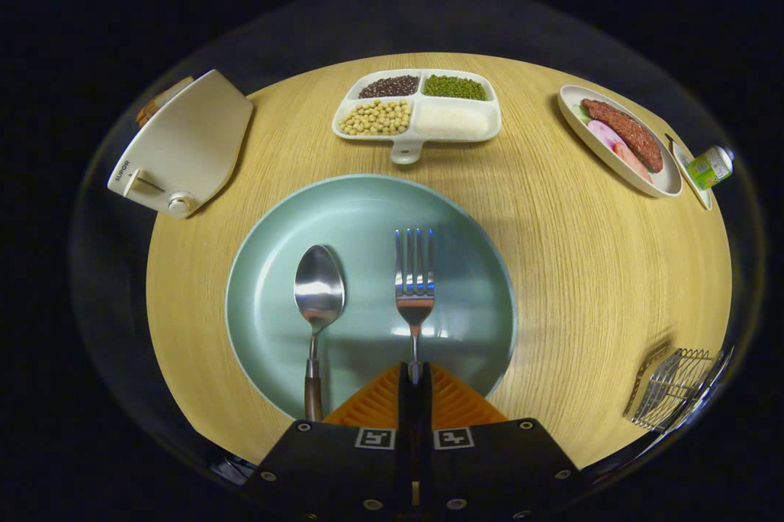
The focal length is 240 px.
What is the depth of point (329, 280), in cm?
15.4
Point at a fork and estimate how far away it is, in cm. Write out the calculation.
Location: (414, 292)
Endpoints: (396, 306), (433, 306)
Size in the image = 433 - 396 = 37 px
True size ≈ 2.2 cm
Distance from the camera = focal length × true size / size in the image = 240 × 2.2 / 37 = 14.3 cm
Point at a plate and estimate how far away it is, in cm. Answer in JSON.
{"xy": [343, 212], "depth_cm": 16.6}
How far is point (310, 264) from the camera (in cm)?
15.4
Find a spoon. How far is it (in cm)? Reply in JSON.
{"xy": [318, 280], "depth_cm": 15.2}
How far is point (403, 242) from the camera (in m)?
0.156
